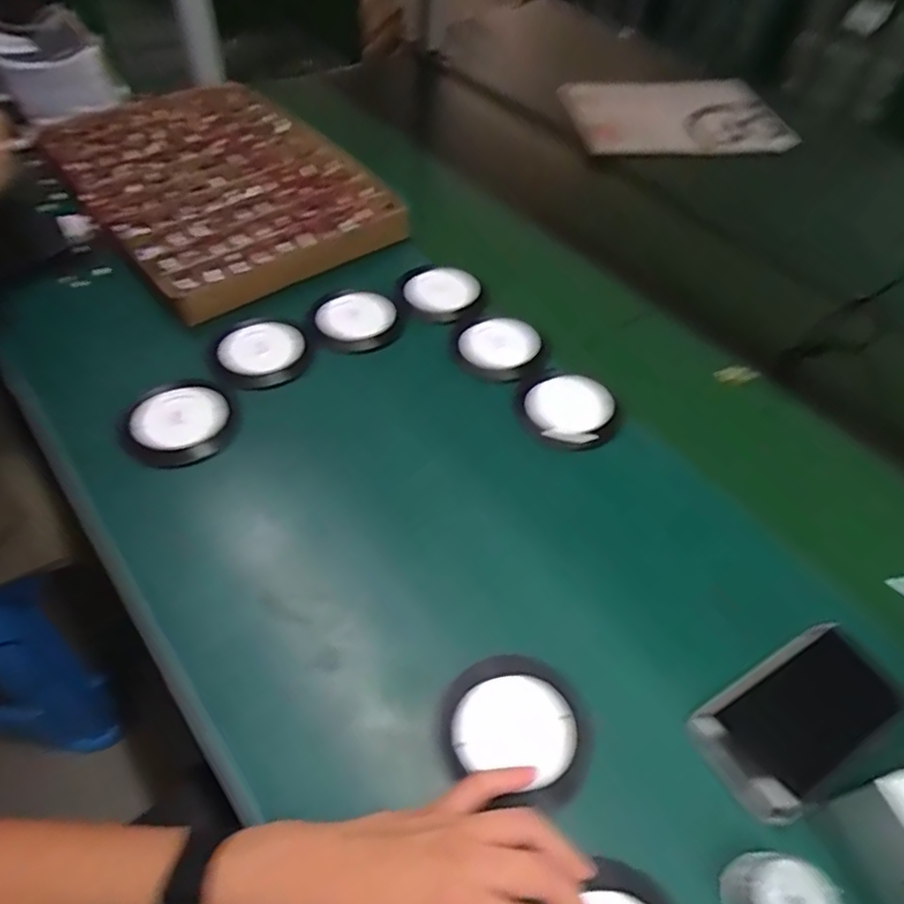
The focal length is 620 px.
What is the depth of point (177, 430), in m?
0.546
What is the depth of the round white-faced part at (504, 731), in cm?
41.0
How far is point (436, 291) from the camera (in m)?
0.679
